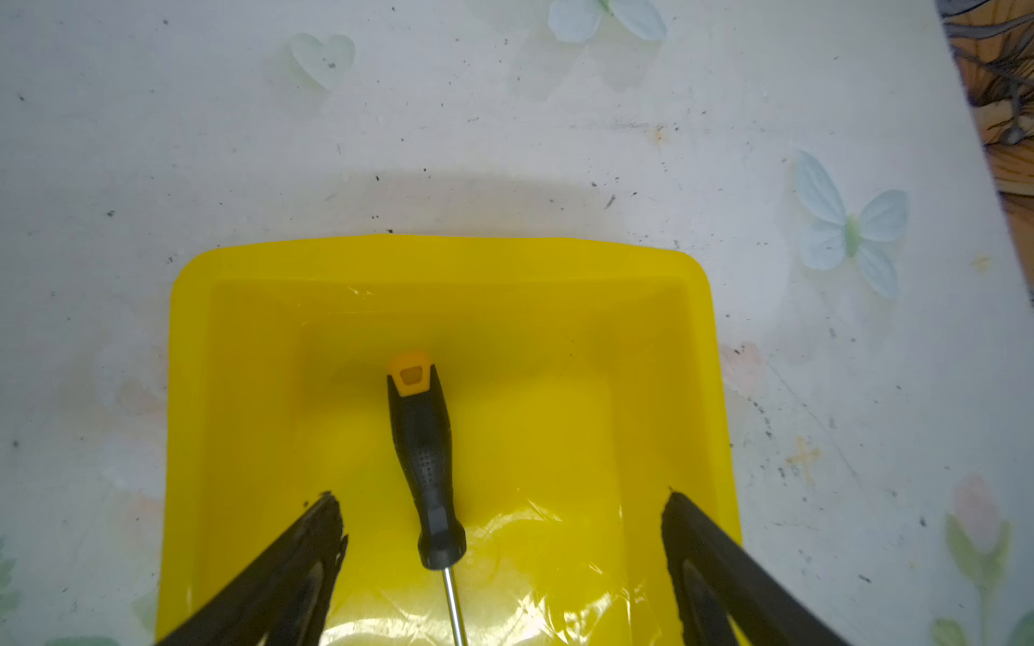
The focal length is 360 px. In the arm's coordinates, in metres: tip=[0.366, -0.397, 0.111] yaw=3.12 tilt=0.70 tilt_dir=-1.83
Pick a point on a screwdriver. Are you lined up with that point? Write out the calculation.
Screwdriver: at (421, 434)
Going straight down, the gripper lands at: (466, 461)
Offset right in the image ≈ -0.022 m
Offset up in the image ≈ 0.015 m
Image right, in the arm's axes = (cos(yaw), sin(yaw)) = (cos(3.12), sin(3.12)) = (-1.000, 0.022)
Image up, in the arm's axes = (-sin(yaw), cos(yaw)) = (-0.022, -1.000)
Move = offset right × image right + offset up × image up = -0.022 × (-1.000, 0.022) + 0.015 × (-0.022, -1.000) = (0.022, -0.015) m
Goal = tip + move = (0.366, -0.397) + (0.022, -0.015) = (0.388, -0.412) m
Length of the move = √(0.022² + (-0.015)²) = 0.027 m
Lined up (within 0.02 m)? 0.027 ≥ 0.02, so no
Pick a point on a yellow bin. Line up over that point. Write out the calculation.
Yellow bin: at (565, 332)
Going straight down, the gripper lands at: (466, 461)
Offset right in the image ≈ 0.052 m
Offset up in the image ≈ 0.061 m
Image right, in the arm's axes = (cos(yaw), sin(yaw)) = (cos(3.12), sin(3.12)) = (-1.000, 0.022)
Image up, in the arm's axes = (-sin(yaw), cos(yaw)) = (-0.022, -1.000)
Move = offset right × image right + offset up × image up = 0.052 × (-1.000, 0.022) + 0.061 × (-0.022, -1.000) = (-0.053, -0.060) m
Goal = tip + move = (0.366, -0.397) + (-0.053, -0.060) = (0.313, -0.457) m
Length of the move = √((-0.053)² + (-0.060)²) = 0.080 m
Lined up already (within 0.02 m)? 0.080 ≥ 0.02, so no
